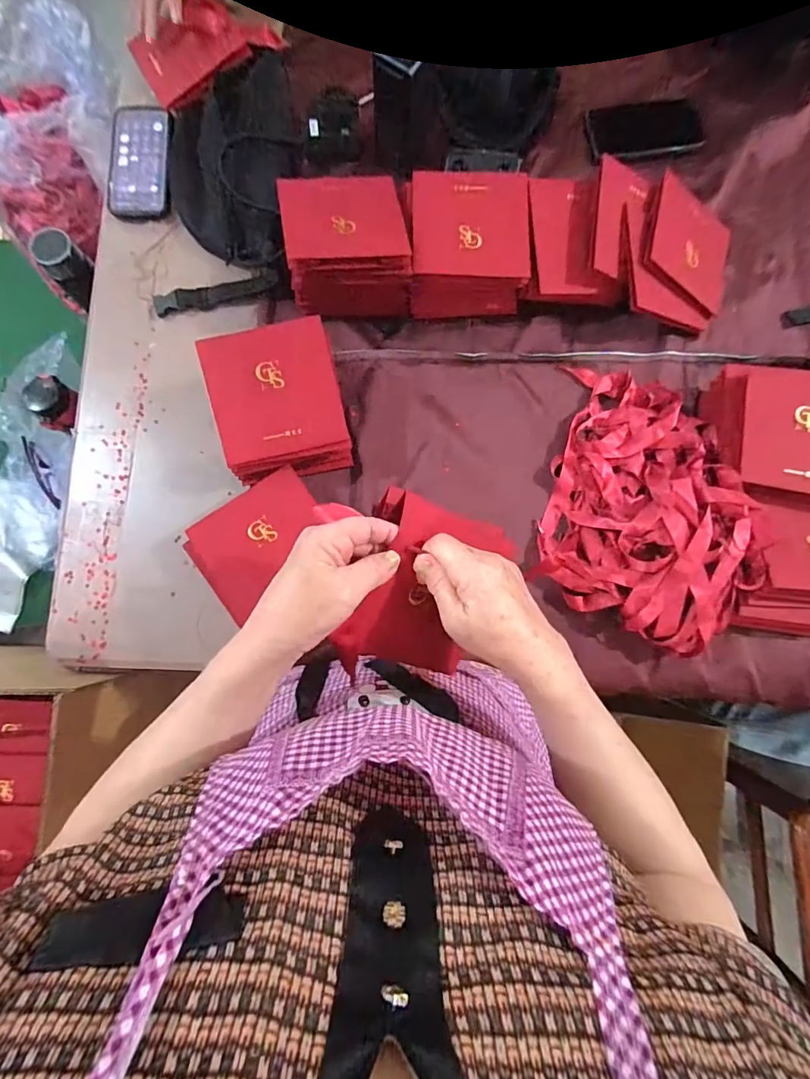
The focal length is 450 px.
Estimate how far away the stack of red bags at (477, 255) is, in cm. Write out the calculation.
Edges: (470, 173), (470, 318)
Physical size across the view ≈ 18.6 cm
Size in the image = 318 - 173 = 145 px
Distance from the camera = focal length * physical size / size in the image = 450 * 18.6 / 145 = 57.7 cm
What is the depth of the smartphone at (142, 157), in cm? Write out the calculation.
Edges: (139, 106), (137, 222)
Physical size across the view ≈ 15.9 cm
Size in the image = sqrt((139 - 137)^2 + (222 - 106)^2) = 116 px
Distance from the camera = focal length * physical size / size in the image = 450 * 15.9 / 116 = 61.7 cm
